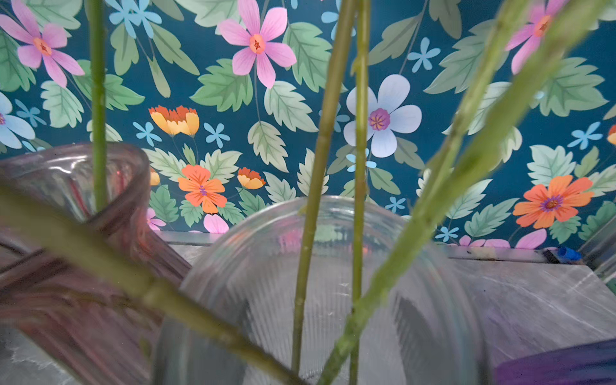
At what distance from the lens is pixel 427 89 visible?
22.8 centimetres

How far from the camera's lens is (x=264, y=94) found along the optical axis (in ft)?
0.797

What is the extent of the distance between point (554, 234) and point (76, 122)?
2.240 feet

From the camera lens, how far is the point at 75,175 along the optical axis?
0.384 feet

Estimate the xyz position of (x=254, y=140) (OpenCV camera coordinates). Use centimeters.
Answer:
(-8.7, -5.5, 27.6)

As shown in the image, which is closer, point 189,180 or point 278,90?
point 278,90

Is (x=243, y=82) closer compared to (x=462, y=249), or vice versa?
(x=243, y=82)

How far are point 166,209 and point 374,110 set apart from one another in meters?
0.351

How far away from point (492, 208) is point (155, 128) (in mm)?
466

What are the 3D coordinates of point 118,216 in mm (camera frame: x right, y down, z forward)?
(-89, 12, 93)

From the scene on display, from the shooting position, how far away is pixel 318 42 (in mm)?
212

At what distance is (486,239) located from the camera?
33.8cm

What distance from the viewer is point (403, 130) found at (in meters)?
0.255

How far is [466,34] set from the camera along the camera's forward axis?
0.199 metres

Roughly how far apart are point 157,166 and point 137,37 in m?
0.153

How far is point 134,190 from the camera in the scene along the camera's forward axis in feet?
0.327

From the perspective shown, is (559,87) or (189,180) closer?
(559,87)
